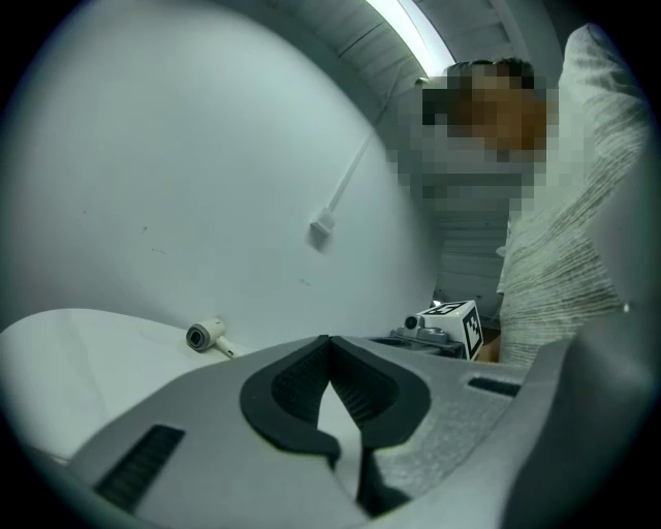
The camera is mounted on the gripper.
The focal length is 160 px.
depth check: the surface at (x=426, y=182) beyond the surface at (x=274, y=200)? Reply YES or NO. YES
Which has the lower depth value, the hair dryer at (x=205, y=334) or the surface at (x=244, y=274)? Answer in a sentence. Comparing the hair dryer at (x=205, y=334) and the surface at (x=244, y=274), the smaller distance from the camera belongs to the hair dryer at (x=205, y=334).
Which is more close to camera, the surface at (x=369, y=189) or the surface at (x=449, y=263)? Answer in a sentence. Between the surface at (x=369, y=189) and the surface at (x=449, y=263), the one closer to the camera is the surface at (x=369, y=189).
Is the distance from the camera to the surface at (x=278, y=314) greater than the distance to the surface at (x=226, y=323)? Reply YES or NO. YES
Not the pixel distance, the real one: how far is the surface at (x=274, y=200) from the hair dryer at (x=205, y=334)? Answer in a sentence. The actual distance between the surface at (x=274, y=200) and the hair dryer at (x=205, y=334) is close to 483 millimeters.
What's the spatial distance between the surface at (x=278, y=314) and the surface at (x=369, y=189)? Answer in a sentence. The real-world distance between the surface at (x=278, y=314) and the surface at (x=369, y=189) is approximately 835 millimeters.
